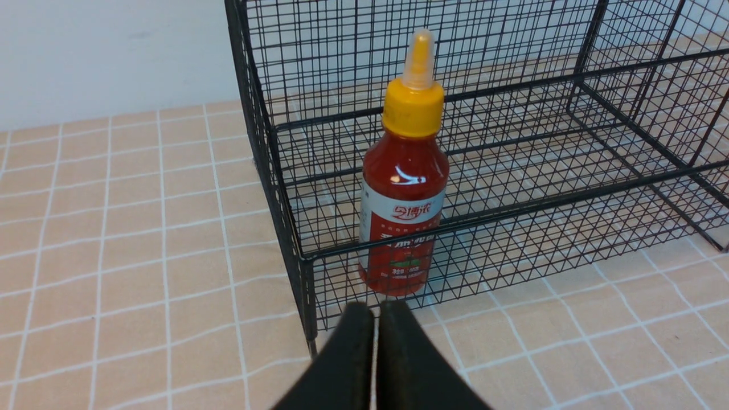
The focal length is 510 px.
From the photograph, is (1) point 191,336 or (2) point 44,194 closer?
(1) point 191,336

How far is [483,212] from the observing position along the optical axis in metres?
0.46

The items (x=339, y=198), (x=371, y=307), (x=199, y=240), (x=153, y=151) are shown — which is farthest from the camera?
(x=153, y=151)

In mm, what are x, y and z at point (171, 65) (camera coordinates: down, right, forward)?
(-153, -203, 538)

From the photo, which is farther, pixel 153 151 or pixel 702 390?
pixel 153 151

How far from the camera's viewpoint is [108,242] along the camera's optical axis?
0.43 meters

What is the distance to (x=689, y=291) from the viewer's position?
40.2 centimetres

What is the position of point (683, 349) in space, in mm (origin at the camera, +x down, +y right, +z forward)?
(97, 223, 363)

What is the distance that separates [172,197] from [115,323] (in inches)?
5.33

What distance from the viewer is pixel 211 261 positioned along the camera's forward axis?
41.3 centimetres

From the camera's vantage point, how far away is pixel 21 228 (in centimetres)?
43.3

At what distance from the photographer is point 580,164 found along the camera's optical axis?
1.694 feet

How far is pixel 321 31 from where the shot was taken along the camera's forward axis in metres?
0.56

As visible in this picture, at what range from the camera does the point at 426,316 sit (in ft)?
1.24

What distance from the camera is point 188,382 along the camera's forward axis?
338 millimetres

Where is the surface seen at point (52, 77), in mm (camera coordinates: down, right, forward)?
(-132, -310, 509)

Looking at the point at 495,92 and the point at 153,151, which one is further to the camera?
the point at 153,151

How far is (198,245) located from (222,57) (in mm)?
229

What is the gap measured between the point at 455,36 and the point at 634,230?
307 millimetres

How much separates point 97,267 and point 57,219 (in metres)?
0.07

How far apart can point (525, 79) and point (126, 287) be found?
503mm

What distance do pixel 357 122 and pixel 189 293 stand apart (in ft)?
0.87

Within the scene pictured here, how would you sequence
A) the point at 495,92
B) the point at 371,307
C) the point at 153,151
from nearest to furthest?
1. the point at 495,92
2. the point at 371,307
3. the point at 153,151
